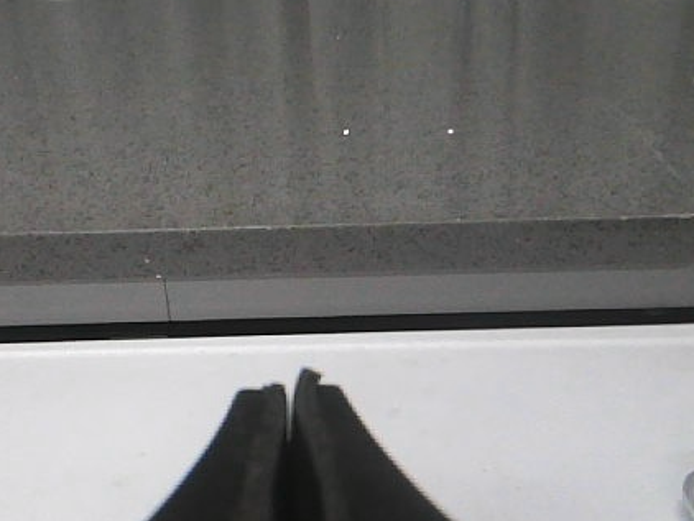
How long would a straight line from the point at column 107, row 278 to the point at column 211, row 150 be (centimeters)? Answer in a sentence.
The distance of the point at column 107, row 278 from the point at column 211, row 150 is about 14.3 centimeters.
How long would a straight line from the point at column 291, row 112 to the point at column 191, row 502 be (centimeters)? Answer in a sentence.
The distance of the point at column 291, row 112 from the point at column 191, row 502 is about 63.5 centimeters.
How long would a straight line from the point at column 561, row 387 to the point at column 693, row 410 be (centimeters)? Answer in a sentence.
The distance of the point at column 561, row 387 from the point at column 693, row 410 is about 7.9 centimeters.
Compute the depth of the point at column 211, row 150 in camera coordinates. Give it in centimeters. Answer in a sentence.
The distance from the camera to the point at column 211, row 150 is 63.2 centimeters.
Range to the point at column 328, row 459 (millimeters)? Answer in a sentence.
The distance from the camera to the point at column 328, row 459 is 96 millimeters.
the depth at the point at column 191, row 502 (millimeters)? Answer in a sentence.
From the viewpoint of this photo, the point at column 191, row 502 is 85 millimeters away.
